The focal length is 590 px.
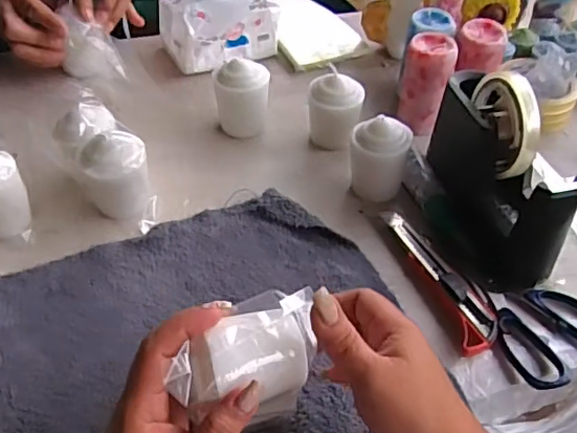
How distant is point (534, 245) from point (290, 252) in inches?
8.14

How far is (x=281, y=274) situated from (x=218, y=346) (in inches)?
7.52

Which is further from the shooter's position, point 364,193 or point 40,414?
point 364,193

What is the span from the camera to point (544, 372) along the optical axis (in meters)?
0.439

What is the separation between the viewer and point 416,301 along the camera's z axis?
48.5 centimetres

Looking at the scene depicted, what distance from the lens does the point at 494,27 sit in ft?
2.122

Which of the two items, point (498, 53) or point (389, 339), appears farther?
point (498, 53)

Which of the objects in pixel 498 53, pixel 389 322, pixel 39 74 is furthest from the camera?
pixel 39 74

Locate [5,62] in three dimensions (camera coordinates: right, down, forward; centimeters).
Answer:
(-33.2, -17.9, 73.9)

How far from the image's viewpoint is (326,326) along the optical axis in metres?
0.310

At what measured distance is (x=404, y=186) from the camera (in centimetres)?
58.9

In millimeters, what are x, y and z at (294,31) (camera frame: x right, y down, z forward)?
(10, -236, 792)

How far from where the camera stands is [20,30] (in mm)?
670

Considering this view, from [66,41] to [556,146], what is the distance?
1.812 feet

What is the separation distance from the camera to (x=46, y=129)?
0.572 meters

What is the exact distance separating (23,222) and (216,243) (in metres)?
0.170

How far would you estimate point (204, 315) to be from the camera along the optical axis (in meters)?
0.327

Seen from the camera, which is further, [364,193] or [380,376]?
[364,193]

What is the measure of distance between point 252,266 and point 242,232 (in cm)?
4.3

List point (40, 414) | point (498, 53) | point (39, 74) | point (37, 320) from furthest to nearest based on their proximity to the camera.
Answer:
point (39, 74), point (498, 53), point (37, 320), point (40, 414)

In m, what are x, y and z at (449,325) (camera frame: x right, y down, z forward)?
(0.130, 0.088, 0.463)

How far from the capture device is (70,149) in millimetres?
541

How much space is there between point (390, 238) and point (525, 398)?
18.0 centimetres
